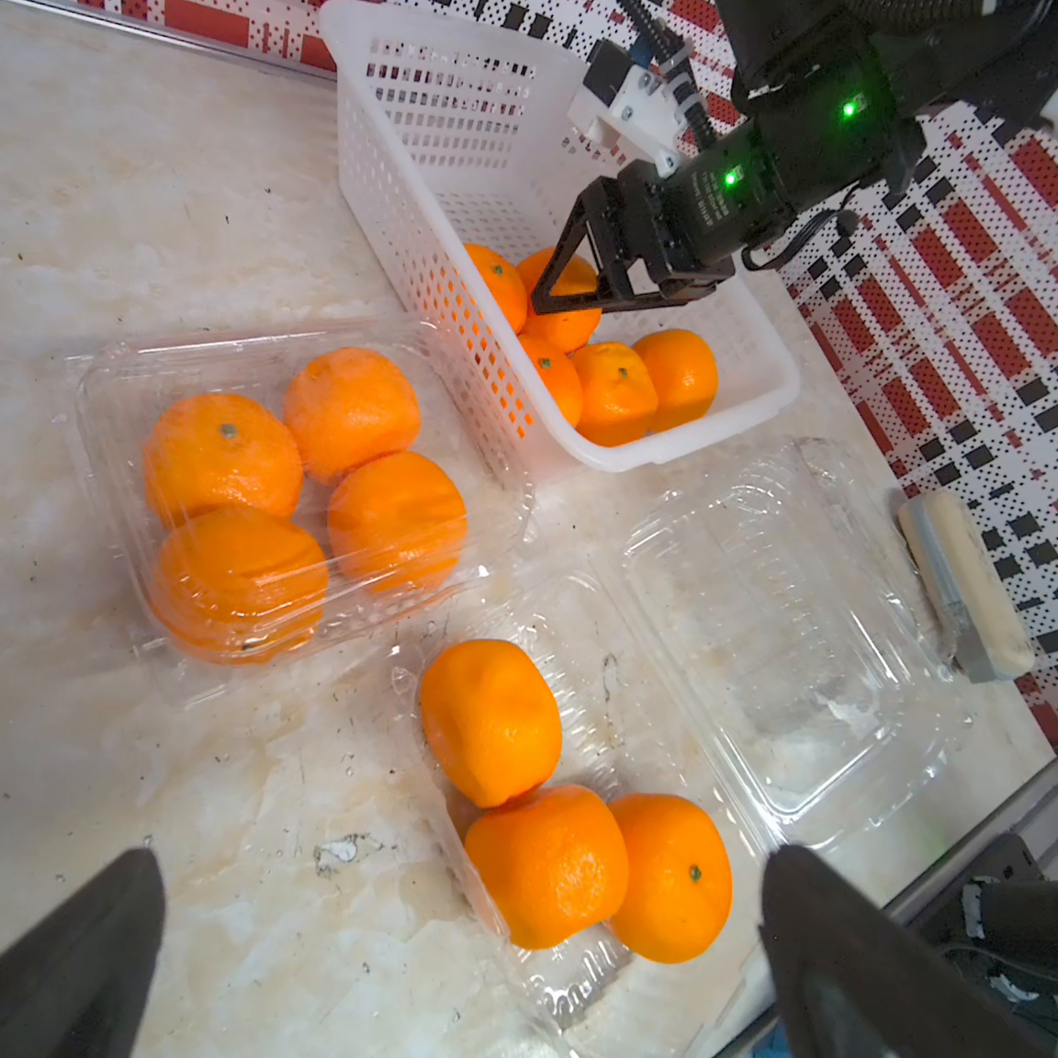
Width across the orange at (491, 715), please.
I'd estimate 6.1cm.

